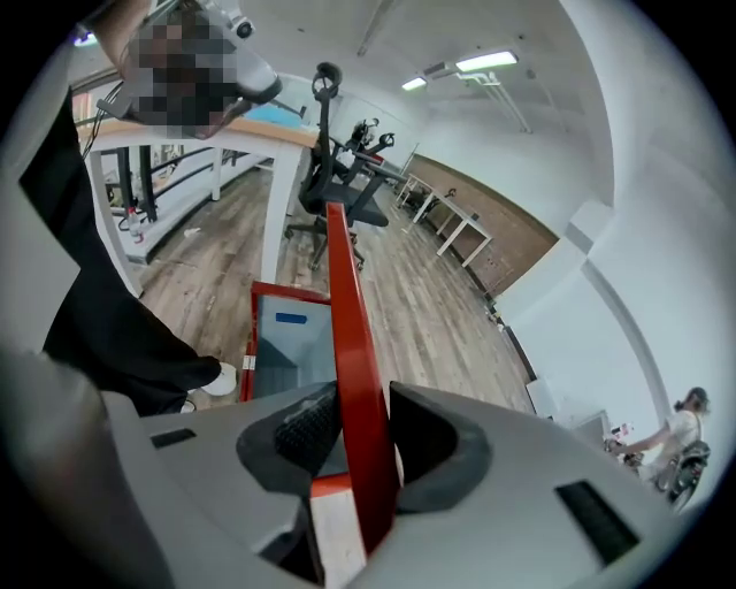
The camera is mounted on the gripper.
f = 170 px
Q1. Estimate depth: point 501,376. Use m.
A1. 1.39

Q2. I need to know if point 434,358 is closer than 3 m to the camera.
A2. yes

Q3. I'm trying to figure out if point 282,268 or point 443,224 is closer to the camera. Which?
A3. point 282,268

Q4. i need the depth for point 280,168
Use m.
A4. 0.35

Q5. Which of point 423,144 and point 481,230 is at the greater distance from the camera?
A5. point 423,144

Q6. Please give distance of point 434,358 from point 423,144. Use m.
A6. 6.04

